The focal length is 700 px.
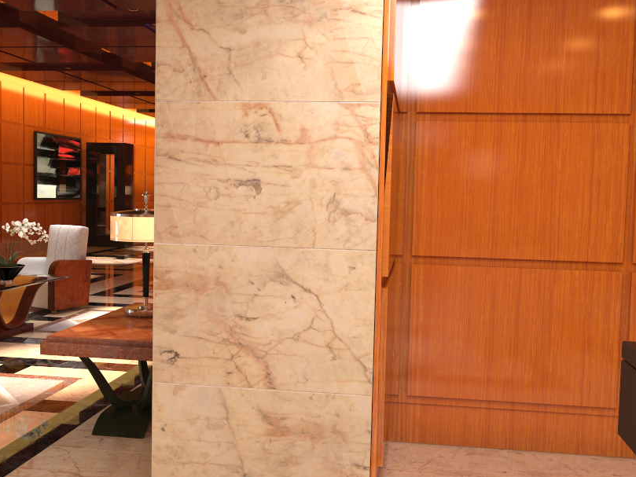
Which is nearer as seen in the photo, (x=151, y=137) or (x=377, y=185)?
(x=377, y=185)

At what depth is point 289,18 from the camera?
9.22 ft

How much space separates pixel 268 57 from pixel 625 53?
2.04 m

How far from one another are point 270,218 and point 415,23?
1655mm

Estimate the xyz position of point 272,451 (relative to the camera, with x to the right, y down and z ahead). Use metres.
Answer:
(-0.19, 0.89, 2.93)

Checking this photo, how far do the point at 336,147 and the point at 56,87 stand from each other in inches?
461

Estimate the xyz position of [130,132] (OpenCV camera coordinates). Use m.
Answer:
(-5.28, -3.00, 19.68)

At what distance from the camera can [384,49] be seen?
277 cm

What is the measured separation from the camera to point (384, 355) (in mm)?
2890

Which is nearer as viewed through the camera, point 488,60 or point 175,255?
point 175,255

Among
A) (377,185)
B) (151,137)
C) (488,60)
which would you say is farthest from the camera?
(151,137)

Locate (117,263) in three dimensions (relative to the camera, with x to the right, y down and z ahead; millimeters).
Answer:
(-3779, 474, 13171)

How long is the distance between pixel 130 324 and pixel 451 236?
1991mm

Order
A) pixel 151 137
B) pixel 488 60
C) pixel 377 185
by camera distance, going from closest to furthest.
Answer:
pixel 377 185
pixel 488 60
pixel 151 137

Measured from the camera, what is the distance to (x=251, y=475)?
2954mm

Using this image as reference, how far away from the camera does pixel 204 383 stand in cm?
296

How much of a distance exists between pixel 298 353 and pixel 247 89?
1106 millimetres

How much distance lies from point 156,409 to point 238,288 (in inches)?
25.3

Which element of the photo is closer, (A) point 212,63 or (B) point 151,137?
(A) point 212,63

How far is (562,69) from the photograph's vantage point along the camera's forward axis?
12.3 feet

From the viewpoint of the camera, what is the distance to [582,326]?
12.5 ft

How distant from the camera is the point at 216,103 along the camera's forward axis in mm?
2876

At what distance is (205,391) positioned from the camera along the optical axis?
9.71 ft
